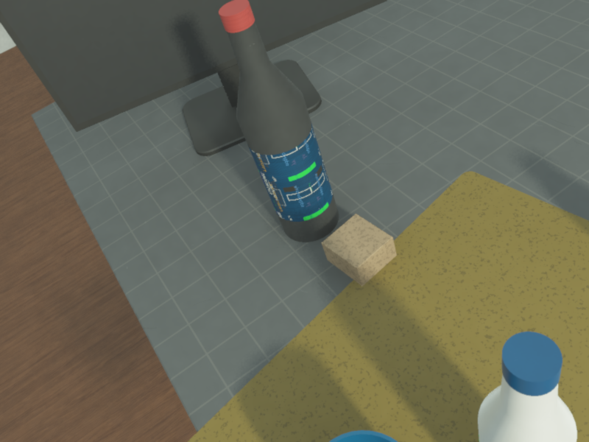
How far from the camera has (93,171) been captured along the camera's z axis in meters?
0.944

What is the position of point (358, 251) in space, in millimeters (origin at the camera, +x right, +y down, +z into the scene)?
(72, 35, 633)

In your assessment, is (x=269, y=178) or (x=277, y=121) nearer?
(x=277, y=121)

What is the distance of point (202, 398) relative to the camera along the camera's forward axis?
601mm

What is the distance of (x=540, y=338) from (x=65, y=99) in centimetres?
75.5

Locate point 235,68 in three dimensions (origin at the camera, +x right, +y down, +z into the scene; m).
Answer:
(-0.094, -0.245, 0.900)

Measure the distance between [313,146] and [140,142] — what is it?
0.447m

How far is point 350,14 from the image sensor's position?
890mm

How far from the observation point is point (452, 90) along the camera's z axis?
837mm

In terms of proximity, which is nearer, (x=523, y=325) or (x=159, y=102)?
(x=523, y=325)

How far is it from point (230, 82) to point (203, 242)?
11.76 inches

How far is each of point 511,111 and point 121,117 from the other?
0.678 m

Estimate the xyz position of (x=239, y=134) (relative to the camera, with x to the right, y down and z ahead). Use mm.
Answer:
(-87, -137, 887)

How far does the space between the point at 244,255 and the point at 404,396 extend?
279 millimetres

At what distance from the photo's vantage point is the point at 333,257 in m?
0.658

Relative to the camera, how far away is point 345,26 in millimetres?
1043

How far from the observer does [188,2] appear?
0.800 meters

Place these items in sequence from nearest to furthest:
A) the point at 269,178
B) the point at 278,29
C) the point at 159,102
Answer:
the point at 269,178 < the point at 278,29 < the point at 159,102

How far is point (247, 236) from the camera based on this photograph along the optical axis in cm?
74.5

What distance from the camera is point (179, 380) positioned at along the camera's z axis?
2.045 feet

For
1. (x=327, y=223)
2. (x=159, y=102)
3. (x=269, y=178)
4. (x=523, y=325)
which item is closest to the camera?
(x=523, y=325)

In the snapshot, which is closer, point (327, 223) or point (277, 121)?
point (277, 121)

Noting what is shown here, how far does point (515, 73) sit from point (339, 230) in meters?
0.391
